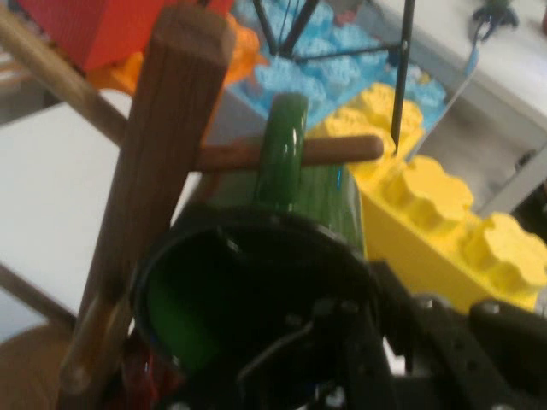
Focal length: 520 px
Query: Is the horizontal wooden peg at (x=338, y=152) or the point at (x=491, y=84) the nearer one?
Result: The horizontal wooden peg at (x=338, y=152).
Query: does the upright wooden post at (x=162, y=162) sit closer to the lens than the point at (x=120, y=243) does
Result: Yep.
Query: Work out how far the wooden rack at (x=154, y=197) is from the camera's viewpoint. Measure in millimeters.
Result: 173 millimeters.
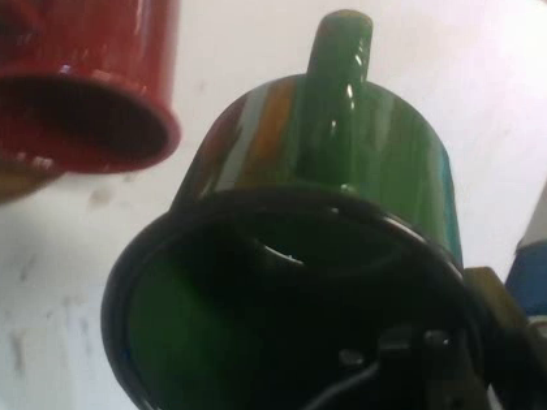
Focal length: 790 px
Query: Is the red mug at (x=70, y=52) or the point at (x=51, y=121) the nearer one?
Result: The red mug at (x=70, y=52).
Query: does the point at (x=257, y=184) sit closer to the lens than the point at (x=267, y=250) does
Result: Yep.
Query: Work out how far the point at (x=306, y=189) is from the camera's viewpoint. Measure in millimeters.
Result: 144 millimeters.
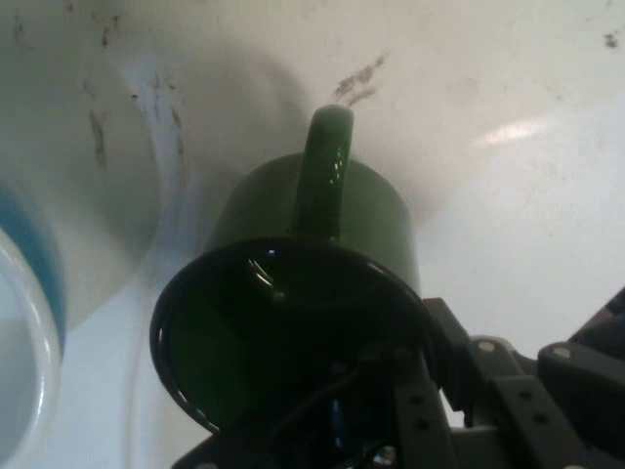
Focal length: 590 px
Query: Is the point at (x=6, y=237) or the point at (x=554, y=248) the nearer one?
Result: The point at (x=6, y=237).
Query: does the point at (x=406, y=37) sit closer to the lens than the point at (x=395, y=290) does
Result: Nope.
Query: Work out how far the point at (x=506, y=235) is from the camera's viewpoint. Measure in millimeters.
Result: 262 millimeters.
